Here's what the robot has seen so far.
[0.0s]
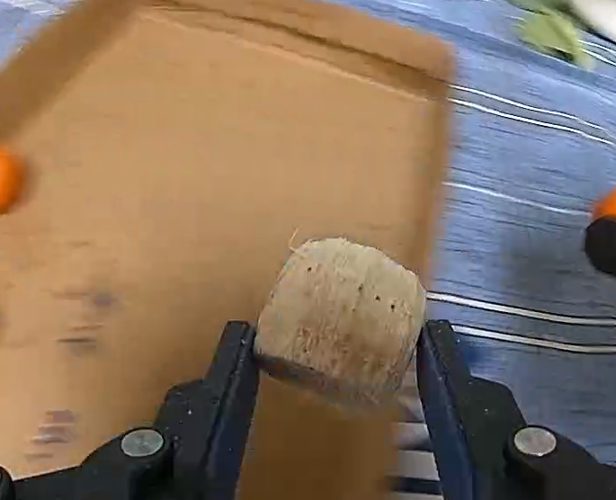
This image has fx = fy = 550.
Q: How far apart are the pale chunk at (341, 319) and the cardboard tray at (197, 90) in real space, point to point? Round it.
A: 21 cm
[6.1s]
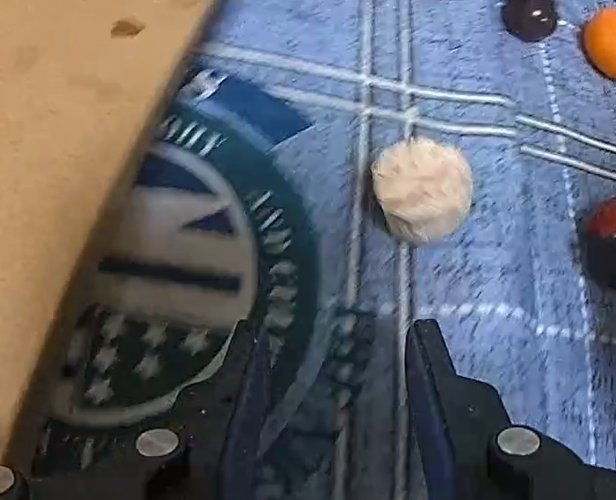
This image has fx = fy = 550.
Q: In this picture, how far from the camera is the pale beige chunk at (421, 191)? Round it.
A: 15 cm
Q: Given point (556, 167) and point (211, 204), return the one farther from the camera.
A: Point (556, 167)
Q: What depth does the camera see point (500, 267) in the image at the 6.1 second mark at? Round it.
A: 17 cm
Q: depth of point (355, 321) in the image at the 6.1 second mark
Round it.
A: 15 cm
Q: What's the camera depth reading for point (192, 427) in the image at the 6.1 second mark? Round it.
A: 8 cm
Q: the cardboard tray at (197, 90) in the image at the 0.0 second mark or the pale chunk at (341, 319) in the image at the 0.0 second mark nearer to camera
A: The pale chunk
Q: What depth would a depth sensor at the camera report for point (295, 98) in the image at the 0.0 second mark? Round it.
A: 29 cm
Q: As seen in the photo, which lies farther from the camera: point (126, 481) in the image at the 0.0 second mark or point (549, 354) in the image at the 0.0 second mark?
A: Point (549, 354) in the image at the 0.0 second mark
